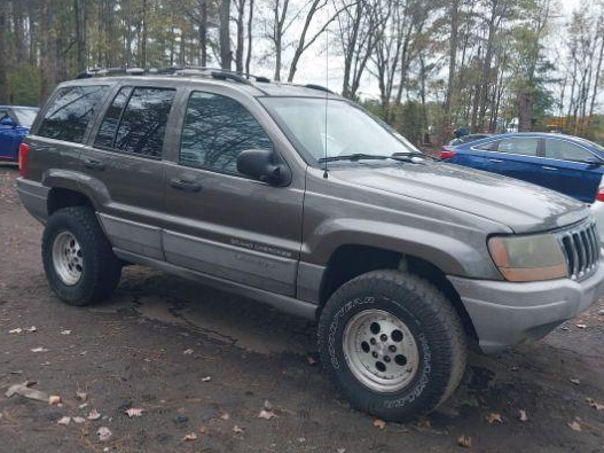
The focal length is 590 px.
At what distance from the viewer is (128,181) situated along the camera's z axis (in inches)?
180

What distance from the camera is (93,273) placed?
4.92m

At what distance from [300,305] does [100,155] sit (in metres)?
2.21

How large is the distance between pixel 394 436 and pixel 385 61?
39.2 meters

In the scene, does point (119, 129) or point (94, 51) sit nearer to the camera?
point (119, 129)

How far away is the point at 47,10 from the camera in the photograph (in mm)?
37068

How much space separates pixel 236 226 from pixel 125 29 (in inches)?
1490

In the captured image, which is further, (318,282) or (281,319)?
(281,319)

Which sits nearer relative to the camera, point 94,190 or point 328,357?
point 328,357

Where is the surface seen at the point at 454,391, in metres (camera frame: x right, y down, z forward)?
(0.93, 1.01, 3.55)

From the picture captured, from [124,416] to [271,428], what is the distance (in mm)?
860

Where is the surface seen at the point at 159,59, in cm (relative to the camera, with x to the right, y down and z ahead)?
(-1012, -1192, 4193)

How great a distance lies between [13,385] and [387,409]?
7.73 ft

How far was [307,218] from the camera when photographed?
11.9ft

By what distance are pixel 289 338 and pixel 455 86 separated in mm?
37496

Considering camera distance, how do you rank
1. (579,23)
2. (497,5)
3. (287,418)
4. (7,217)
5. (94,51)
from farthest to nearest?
(579,23) → (94,51) → (497,5) → (7,217) → (287,418)

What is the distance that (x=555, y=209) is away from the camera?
11.6 feet

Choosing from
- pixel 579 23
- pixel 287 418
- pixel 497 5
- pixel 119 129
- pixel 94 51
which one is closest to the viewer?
pixel 287 418

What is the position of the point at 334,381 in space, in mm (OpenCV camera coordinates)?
(197, 949, 3579)

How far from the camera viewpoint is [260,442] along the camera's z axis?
3162 mm

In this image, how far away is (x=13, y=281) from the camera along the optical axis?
19.4ft

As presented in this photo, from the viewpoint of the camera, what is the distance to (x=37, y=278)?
6.04m

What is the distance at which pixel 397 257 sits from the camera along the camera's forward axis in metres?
3.55
